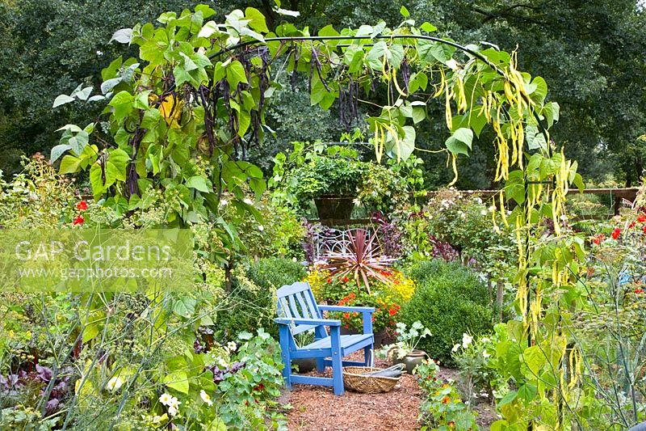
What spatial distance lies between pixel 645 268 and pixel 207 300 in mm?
1629

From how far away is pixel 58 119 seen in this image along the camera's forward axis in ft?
44.7

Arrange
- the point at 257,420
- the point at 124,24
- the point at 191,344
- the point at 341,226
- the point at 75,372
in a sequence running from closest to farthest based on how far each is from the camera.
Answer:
the point at 75,372, the point at 191,344, the point at 257,420, the point at 341,226, the point at 124,24

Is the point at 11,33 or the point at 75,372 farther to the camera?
the point at 11,33

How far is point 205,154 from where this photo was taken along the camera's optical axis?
2625 mm

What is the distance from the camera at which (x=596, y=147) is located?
52.7ft

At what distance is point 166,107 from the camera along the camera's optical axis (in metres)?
2.46

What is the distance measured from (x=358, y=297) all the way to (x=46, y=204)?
9.60 ft

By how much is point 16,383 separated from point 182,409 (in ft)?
2.11

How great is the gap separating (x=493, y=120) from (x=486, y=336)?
8.68 feet

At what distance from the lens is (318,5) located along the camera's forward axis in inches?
592

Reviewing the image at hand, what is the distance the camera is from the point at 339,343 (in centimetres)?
443

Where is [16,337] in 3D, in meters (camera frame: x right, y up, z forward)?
(-1.03, -0.41, 2.15)

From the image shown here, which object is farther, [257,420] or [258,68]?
[257,420]

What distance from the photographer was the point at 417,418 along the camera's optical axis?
404 cm

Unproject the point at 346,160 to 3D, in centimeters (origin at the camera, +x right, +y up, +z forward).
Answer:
(34, 79, 921)

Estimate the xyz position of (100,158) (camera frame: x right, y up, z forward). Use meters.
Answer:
(-0.83, 0.21, 2.39)

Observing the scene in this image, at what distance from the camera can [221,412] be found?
317 cm

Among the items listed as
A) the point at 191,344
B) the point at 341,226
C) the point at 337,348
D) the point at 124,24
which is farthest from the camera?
the point at 124,24

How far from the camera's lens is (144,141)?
2.38m

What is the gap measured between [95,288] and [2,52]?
12.8 metres

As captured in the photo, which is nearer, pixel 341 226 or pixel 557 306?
pixel 557 306

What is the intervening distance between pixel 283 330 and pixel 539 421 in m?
2.37
